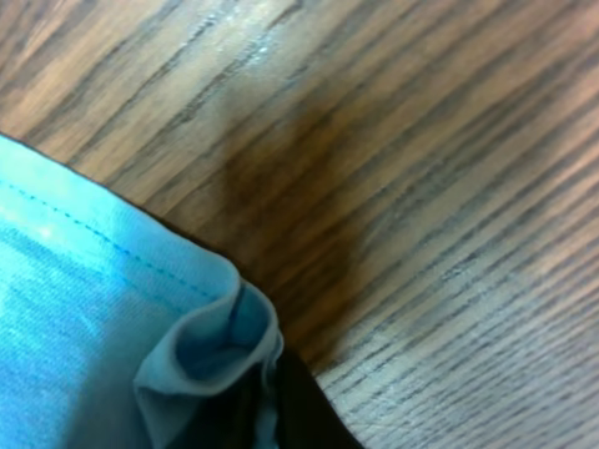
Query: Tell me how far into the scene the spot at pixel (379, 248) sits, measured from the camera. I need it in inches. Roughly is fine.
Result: 3 inches
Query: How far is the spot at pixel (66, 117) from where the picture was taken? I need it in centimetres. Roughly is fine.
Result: 8 centimetres
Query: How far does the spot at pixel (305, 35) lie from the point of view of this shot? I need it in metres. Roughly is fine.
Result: 0.08 metres
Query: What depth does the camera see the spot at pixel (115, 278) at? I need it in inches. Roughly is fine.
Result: 4 inches
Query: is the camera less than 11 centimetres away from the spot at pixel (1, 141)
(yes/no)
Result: yes
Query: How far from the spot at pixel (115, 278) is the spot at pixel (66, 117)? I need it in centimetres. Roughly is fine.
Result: 4 centimetres
